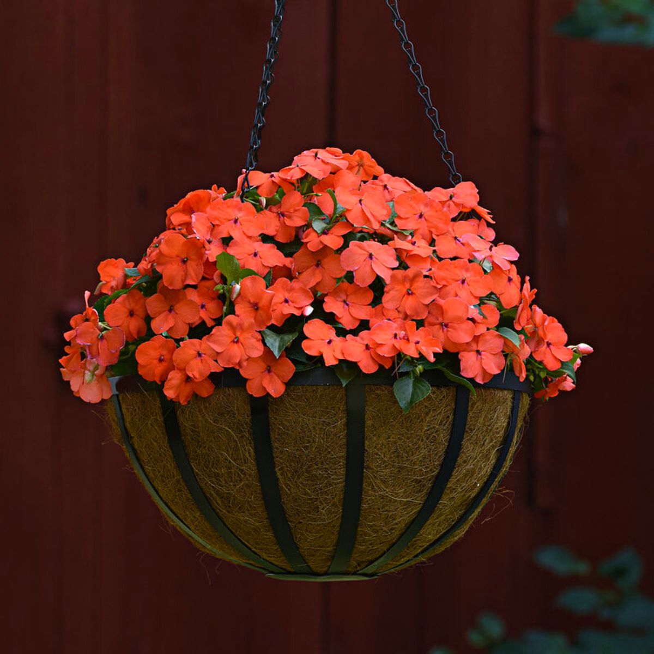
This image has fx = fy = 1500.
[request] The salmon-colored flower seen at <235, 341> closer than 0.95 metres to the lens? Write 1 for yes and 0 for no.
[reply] 0
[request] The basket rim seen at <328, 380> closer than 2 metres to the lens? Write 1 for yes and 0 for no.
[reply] 1
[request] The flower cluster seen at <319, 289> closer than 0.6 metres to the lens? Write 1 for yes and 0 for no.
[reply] 0
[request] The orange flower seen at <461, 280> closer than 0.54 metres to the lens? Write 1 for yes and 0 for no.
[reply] 0
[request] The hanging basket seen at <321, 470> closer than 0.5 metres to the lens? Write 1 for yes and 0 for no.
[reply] 0
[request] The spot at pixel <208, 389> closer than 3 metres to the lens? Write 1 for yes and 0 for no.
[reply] 1
